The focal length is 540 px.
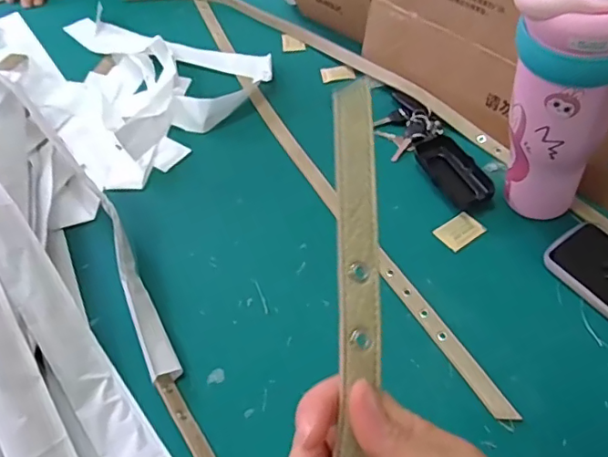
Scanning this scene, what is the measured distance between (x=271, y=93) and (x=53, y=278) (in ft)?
1.31

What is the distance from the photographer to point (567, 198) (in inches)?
22.17

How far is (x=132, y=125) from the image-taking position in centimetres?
70.5

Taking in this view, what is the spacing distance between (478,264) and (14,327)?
0.44 metres

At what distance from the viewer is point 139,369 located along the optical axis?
51.7cm

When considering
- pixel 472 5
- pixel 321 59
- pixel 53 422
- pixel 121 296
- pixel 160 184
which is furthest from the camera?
pixel 321 59

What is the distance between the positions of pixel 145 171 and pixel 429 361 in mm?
426

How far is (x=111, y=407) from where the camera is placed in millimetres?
503

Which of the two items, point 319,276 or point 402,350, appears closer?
point 402,350

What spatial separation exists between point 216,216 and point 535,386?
39.1 centimetres

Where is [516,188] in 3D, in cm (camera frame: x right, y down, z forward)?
(23.4, -4.4, 56.9)

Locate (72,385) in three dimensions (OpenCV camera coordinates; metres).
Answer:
(-0.202, 0.138, 0.505)

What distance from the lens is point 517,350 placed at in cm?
48.9

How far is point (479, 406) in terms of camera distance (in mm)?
466

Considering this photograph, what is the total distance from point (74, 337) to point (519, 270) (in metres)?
0.44

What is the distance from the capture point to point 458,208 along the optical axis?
603mm

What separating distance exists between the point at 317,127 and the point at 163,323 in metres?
0.33

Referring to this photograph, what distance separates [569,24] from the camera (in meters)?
0.39

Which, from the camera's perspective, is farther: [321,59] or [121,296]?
[321,59]

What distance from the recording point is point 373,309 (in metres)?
0.24

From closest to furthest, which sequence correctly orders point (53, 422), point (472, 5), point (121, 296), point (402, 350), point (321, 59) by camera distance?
point (53, 422), point (402, 350), point (121, 296), point (472, 5), point (321, 59)

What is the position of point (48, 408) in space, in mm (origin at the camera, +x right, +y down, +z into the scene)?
(-201, 143, 460)

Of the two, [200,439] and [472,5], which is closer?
[200,439]
